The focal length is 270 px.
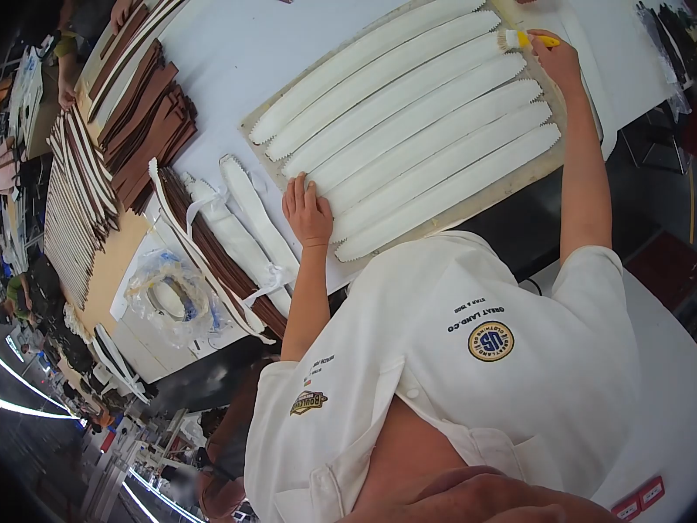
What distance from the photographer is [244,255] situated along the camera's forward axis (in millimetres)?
605

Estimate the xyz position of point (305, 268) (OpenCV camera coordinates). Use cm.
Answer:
(-8.7, 1.4, 53.7)

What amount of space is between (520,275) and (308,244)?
82.0 centimetres

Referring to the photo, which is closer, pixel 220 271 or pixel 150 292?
pixel 220 271

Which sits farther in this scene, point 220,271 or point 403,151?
point 220,271

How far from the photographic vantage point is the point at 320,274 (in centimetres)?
54.3

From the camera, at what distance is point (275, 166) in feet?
1.723

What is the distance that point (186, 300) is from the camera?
27.15 inches

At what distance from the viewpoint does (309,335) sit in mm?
450

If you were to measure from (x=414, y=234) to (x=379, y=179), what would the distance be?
0.452ft

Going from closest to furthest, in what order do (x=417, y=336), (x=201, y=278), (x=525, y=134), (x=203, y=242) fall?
(x=417, y=336) < (x=525, y=134) < (x=203, y=242) < (x=201, y=278)

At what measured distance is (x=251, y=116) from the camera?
1.547 feet

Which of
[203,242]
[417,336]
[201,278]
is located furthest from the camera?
[201,278]

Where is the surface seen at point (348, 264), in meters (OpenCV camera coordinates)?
(0.001, 0.006, 0.611)

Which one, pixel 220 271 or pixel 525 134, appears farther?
pixel 220 271

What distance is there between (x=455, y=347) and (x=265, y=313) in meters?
0.529

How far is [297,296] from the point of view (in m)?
0.504

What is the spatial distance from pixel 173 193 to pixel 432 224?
59.1cm

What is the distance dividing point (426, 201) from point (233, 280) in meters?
0.475

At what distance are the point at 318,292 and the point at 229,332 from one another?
1.483 ft

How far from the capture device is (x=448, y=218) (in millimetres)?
527

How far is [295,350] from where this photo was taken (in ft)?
1.393

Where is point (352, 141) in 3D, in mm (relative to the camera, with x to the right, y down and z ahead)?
(7, -231, 484)
